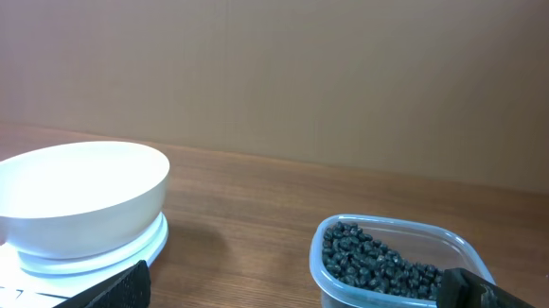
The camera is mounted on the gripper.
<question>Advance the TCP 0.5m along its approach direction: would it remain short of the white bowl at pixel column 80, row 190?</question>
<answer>nope</answer>
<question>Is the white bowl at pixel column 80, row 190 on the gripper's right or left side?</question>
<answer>left</answer>
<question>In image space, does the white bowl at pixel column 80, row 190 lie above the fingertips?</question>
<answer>yep</answer>
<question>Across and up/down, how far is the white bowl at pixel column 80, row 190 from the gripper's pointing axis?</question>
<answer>0.265m left; 0.104m down</answer>
